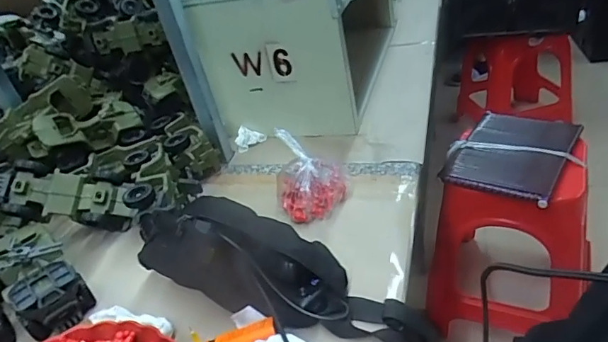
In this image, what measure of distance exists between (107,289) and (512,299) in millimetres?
1321

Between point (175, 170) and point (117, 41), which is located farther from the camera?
point (117, 41)

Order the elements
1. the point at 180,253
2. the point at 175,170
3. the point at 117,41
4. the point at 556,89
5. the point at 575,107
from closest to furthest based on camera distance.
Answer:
the point at 180,253 < the point at 175,170 < the point at 117,41 < the point at 575,107 < the point at 556,89

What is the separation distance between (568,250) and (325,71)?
752mm

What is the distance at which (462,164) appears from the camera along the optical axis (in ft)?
3.52

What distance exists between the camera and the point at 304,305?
0.49 metres

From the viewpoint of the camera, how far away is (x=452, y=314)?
1.21 metres

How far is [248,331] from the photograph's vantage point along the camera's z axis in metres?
0.48

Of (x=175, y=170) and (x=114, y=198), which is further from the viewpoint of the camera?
(x=175, y=170)

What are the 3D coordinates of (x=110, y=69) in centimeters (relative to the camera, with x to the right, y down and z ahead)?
(-42.7, -22.2, 100.6)

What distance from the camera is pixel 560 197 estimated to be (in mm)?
966

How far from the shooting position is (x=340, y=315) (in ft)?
1.57

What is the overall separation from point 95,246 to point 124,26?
0.52 m

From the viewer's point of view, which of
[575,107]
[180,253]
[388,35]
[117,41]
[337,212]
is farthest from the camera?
[575,107]

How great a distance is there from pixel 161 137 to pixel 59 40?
16.15 inches

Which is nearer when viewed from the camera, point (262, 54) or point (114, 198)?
point (114, 198)

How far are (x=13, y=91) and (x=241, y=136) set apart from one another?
50.6 centimetres

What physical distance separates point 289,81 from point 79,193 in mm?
400

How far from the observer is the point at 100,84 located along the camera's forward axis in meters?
1.00

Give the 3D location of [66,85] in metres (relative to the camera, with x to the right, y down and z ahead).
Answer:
(-0.436, -0.157, 0.839)

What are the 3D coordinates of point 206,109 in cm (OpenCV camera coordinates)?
(-17.7, -11.1, 82.7)

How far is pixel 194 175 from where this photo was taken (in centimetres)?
76.2

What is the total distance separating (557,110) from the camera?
191.4 cm
